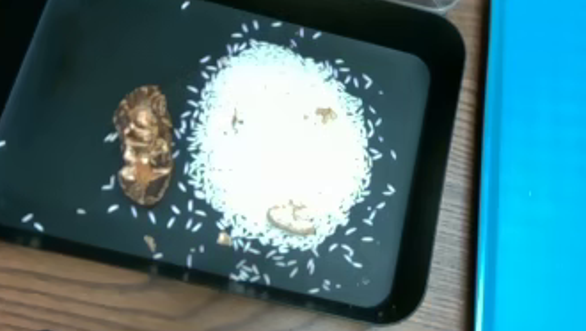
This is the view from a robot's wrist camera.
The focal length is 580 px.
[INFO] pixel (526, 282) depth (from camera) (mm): 342
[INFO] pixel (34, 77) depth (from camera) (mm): 359
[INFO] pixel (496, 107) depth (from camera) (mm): 363
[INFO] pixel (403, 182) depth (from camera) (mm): 354
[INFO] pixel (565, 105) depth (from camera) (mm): 371
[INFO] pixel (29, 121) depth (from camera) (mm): 353
